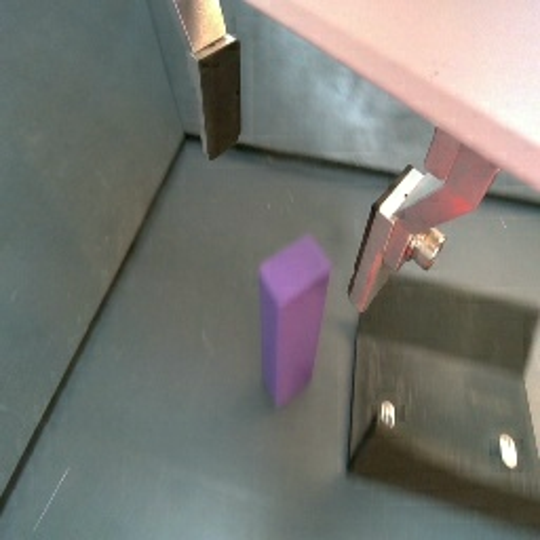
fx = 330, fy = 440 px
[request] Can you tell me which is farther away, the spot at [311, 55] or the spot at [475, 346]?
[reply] spot at [311, 55]
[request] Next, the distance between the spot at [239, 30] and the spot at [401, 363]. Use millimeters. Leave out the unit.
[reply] 291
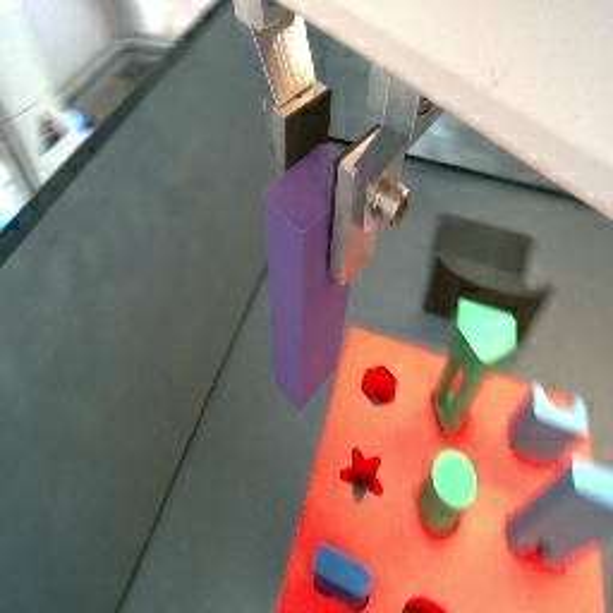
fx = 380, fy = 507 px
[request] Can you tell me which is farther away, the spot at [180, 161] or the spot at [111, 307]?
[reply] spot at [180, 161]
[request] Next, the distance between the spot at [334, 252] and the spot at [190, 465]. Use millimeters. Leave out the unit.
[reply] 309
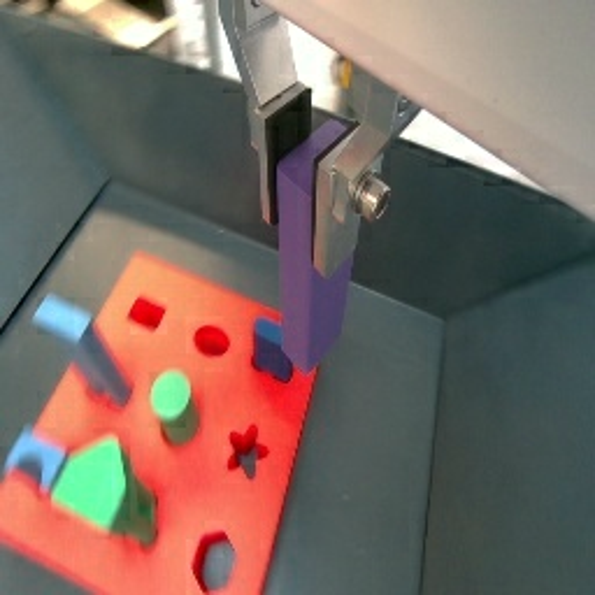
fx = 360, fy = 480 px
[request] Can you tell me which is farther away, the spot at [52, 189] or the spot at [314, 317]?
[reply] spot at [52, 189]
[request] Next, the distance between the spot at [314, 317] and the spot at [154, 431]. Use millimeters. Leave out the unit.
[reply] 218
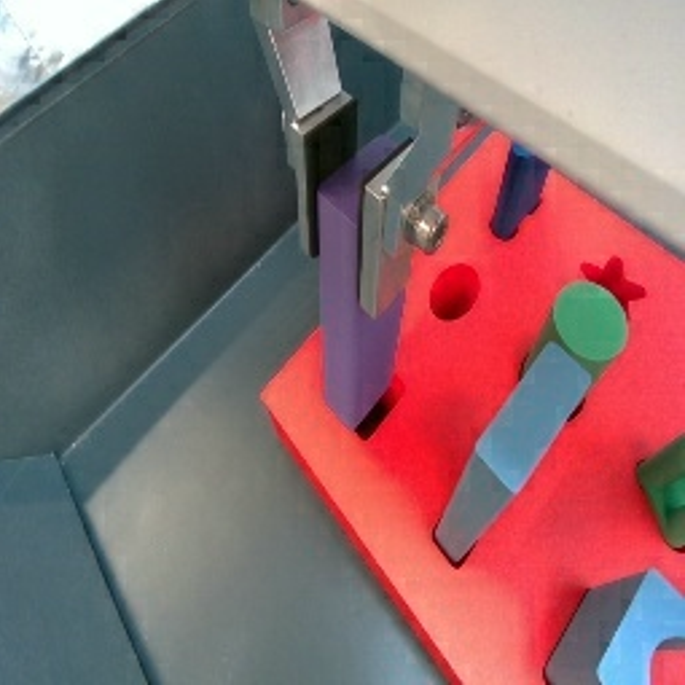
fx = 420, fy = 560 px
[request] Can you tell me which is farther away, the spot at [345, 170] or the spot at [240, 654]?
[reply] spot at [240, 654]
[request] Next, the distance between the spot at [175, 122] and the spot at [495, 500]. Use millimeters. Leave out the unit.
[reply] 253
